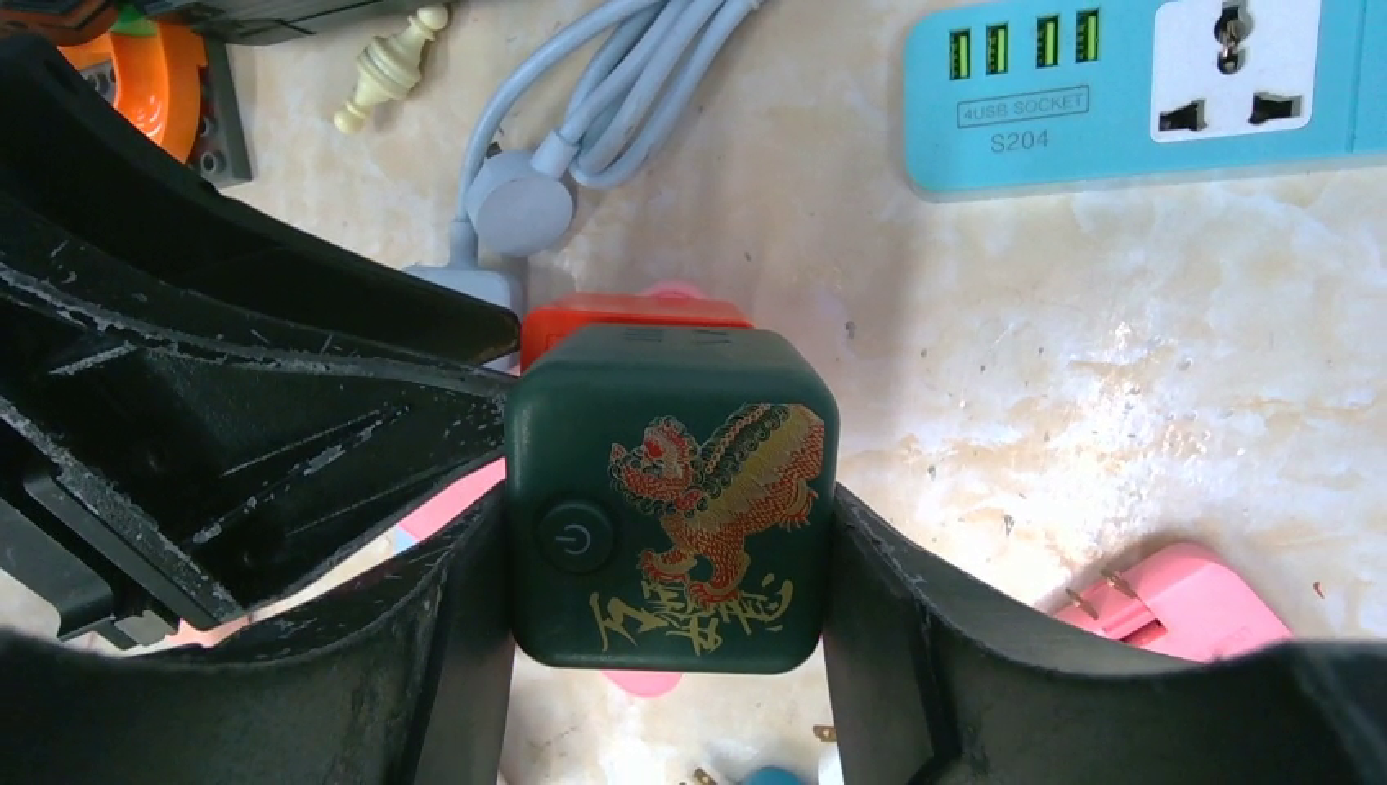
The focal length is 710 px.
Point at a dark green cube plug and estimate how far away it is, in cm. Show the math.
Pixel: (671, 421)
Opposite edges: (508, 492), (830, 504)
Span in the image = sqrt((830 - 508)^2 + (504 - 492)^2) = 322 px
Actual span ≈ 5.3 cm
Depth = focal length * actual span / span in the image = 710 * 5.3 / 322 = 11.7 cm
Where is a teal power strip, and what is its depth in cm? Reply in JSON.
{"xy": [1042, 77], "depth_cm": 18.7}
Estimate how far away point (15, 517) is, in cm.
12.2
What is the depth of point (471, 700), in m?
0.099
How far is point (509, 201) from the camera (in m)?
0.247
